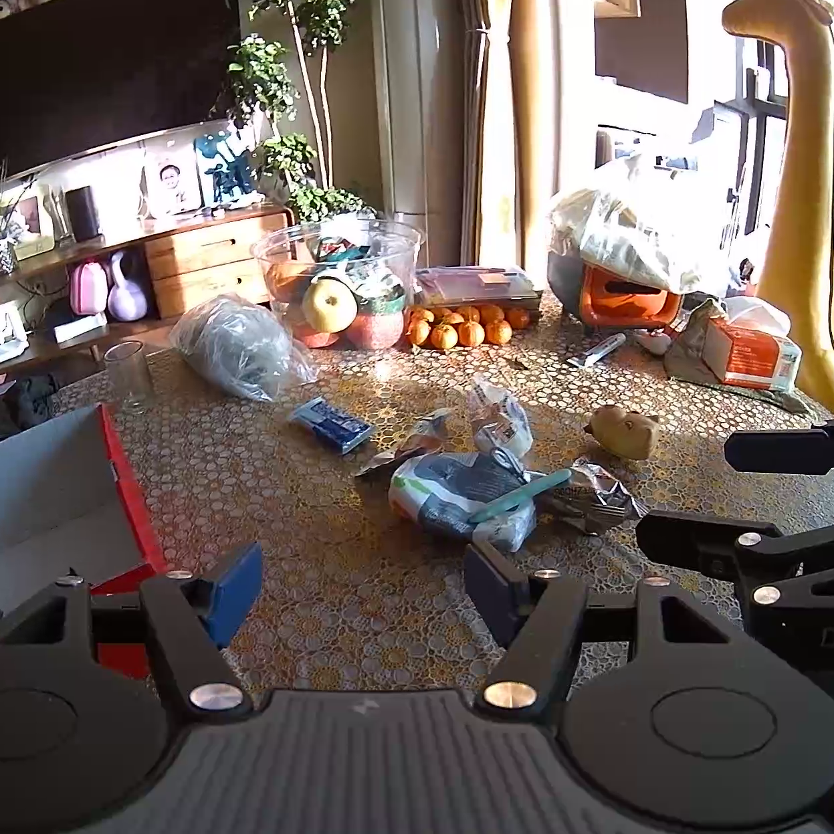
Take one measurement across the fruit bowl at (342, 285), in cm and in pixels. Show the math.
Physical span ≈ 20.1 cm
Opposite edges: (264, 278), (412, 285)
Span in the image = √((412 − 264)² + (285 − 278)²) = 148 px
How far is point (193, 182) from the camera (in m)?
1.720
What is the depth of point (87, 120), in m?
1.362
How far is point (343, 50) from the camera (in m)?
1.448
